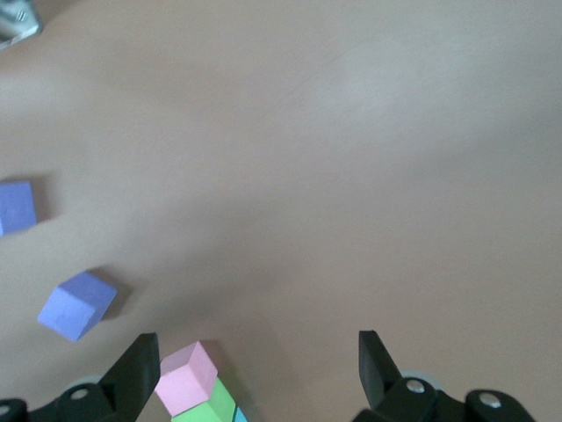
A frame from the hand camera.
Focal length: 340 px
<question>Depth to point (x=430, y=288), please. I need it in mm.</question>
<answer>488 millimeters.</answer>
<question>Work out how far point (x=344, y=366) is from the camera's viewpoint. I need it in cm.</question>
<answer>51 centimeters.</answer>
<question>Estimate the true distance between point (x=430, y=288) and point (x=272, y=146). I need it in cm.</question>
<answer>30 centimeters.</answer>
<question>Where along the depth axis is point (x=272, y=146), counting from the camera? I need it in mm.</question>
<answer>458 millimeters.</answer>
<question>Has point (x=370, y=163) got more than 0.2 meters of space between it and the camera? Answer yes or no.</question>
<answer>Yes.</answer>
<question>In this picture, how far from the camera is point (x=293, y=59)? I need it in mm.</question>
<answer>437 millimeters.</answer>
